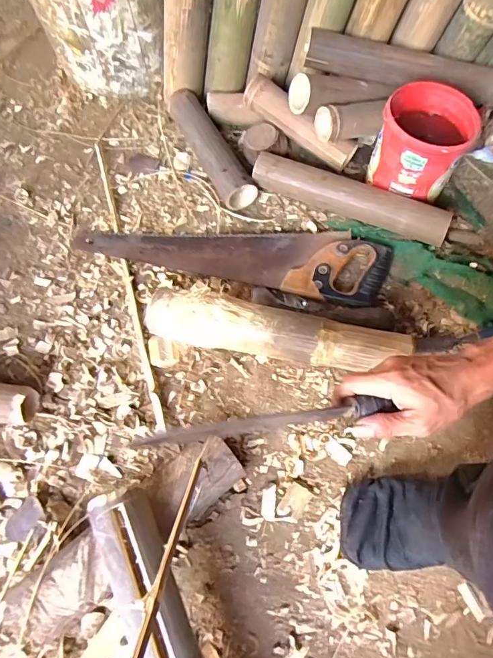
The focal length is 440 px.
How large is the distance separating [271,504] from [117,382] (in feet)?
0.880

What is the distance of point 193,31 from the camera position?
0.703 metres

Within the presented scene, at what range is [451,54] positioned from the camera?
27.83 inches

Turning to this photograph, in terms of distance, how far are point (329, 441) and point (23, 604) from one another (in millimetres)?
380

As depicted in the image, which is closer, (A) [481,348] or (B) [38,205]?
(A) [481,348]

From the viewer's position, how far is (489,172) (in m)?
0.764

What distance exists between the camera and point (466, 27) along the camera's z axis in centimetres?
67.7

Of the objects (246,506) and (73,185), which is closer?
(246,506)

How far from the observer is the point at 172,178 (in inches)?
30.40

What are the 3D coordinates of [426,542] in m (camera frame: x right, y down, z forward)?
(0.202, 0.238, 0.488)

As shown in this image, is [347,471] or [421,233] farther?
[421,233]

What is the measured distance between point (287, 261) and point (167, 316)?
0.692 feet

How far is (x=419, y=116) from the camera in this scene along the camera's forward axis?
0.681 meters

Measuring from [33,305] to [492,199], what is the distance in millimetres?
789

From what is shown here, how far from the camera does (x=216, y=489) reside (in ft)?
1.775

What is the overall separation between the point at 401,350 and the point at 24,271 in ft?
1.941

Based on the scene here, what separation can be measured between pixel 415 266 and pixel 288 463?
35.7 cm

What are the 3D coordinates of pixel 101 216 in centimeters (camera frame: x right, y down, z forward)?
(-24.5, -19.2, 75.4)

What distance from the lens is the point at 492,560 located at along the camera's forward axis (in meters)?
0.174

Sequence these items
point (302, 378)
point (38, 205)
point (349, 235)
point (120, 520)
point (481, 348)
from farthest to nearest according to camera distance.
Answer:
1. point (38, 205)
2. point (349, 235)
3. point (302, 378)
4. point (120, 520)
5. point (481, 348)

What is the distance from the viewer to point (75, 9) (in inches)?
27.82

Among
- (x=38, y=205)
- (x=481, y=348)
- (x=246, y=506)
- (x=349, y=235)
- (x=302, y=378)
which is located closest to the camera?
(x=481, y=348)

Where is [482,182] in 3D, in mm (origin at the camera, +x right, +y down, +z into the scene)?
(429, -266, 756)
